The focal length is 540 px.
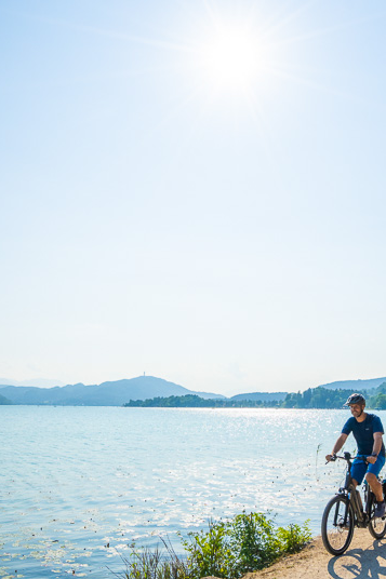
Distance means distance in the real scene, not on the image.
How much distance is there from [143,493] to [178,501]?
9.91 ft

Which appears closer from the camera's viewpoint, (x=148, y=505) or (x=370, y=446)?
(x=370, y=446)

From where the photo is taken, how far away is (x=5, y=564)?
47.1 feet

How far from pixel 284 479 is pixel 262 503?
8.08 m

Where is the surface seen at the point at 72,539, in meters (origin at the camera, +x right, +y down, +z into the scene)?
(-3.75, 8.16, 16.80)

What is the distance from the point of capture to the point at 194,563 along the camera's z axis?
37.2 ft

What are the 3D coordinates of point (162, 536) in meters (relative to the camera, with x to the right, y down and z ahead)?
(-0.92, 8.12, 16.69)

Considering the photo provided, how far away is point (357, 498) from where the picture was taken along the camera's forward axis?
959 centimetres

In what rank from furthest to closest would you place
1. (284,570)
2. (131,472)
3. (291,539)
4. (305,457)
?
(305,457) > (131,472) > (291,539) > (284,570)

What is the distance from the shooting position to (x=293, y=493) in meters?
24.1

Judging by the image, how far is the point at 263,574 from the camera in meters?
9.28

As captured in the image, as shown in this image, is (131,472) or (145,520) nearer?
(145,520)

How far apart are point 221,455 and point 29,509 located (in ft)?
80.3

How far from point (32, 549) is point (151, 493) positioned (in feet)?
33.0

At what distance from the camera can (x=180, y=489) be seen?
2603 cm

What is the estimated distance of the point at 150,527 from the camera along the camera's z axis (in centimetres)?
1798

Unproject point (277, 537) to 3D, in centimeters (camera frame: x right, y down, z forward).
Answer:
(195, 580, 1164)

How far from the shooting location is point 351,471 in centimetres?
974

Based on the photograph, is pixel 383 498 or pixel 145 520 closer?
pixel 383 498

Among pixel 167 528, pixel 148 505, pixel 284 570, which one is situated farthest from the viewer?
pixel 148 505

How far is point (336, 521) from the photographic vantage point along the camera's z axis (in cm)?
952

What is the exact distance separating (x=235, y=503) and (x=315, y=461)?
709 inches

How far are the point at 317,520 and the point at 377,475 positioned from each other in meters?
9.82
